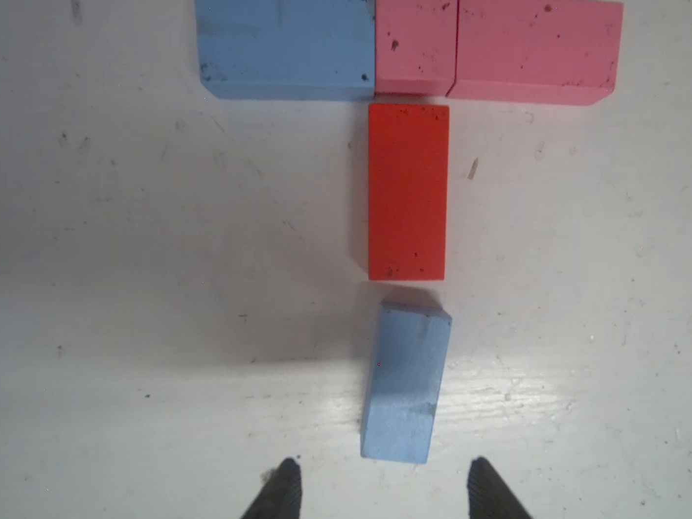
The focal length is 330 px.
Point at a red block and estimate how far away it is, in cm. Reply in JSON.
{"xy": [407, 190], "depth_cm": 12.3}
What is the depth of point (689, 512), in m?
0.169
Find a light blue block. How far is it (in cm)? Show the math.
Location: (406, 381)
Opposite edges: (392, 461), (417, 305)
Size in the image = sqrt((417 - 392)^2 + (461 - 305)^2) = 158 px
Physical size ≈ 6.3 cm
Distance = focal length * physical size / size in the image = 330 * 6.3 / 158 = 13.2 cm
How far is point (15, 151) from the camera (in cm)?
12.5
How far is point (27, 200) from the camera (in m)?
0.127
